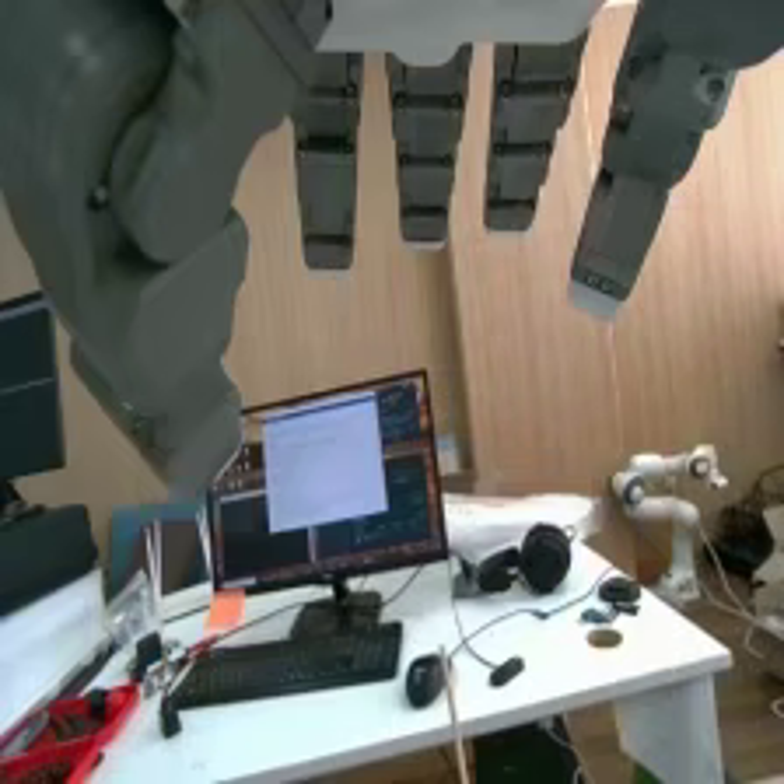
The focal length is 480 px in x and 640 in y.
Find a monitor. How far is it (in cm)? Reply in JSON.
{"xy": [337, 484], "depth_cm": 108.5}
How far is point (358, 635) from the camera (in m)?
0.970
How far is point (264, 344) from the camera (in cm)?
282.7
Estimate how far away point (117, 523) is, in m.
2.509
